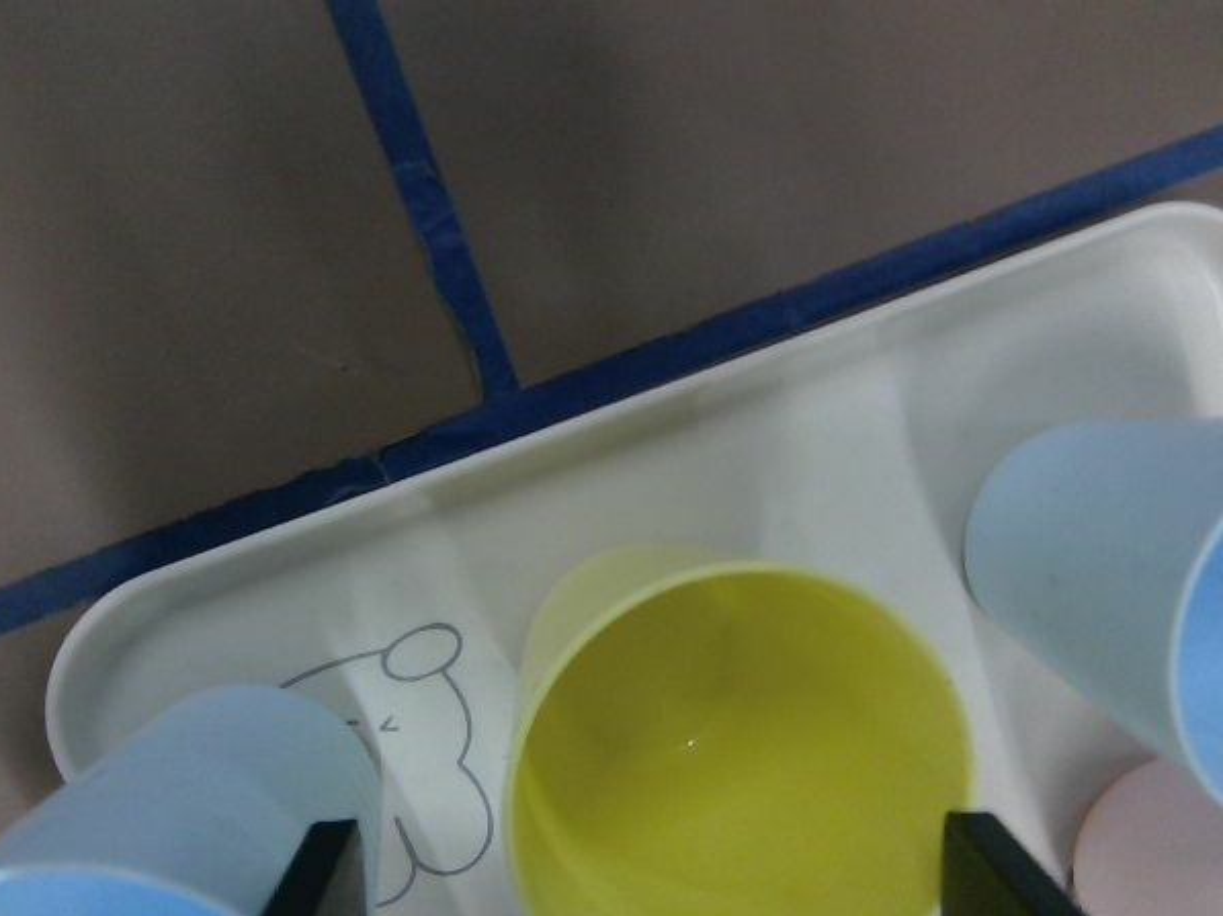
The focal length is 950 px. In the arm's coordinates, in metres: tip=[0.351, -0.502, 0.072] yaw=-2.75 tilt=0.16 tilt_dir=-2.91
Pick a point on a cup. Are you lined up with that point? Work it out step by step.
Cup: at (738, 767)
Where the gripper would land: (586, 705)
Error right in the image ≈ 0.031 m
Error up in the image ≈ -0.011 m
Image right, in the arm's axes = (cos(yaw), sin(yaw)) = (cos(-2.75), sin(-2.75)) = (-0.924, -0.382)
Image up, in the arm's axes = (-sin(yaw), cos(yaw)) = (0.382, -0.924)
Move = error right × image right + error up × image up = 0.031 × (-0.924, -0.382) + (-0.011) × (0.382, -0.924) = (-0.033, -0.002) m
Target = tip + move = (0.351, -0.502) + (-0.033, -0.002) = (0.318, -0.504) m
Length of the move = √((-0.033)² + (-0.002)²) = 0.033 m
Lined up (within 0.02 m)? 0.033 ≥ 0.02, so no
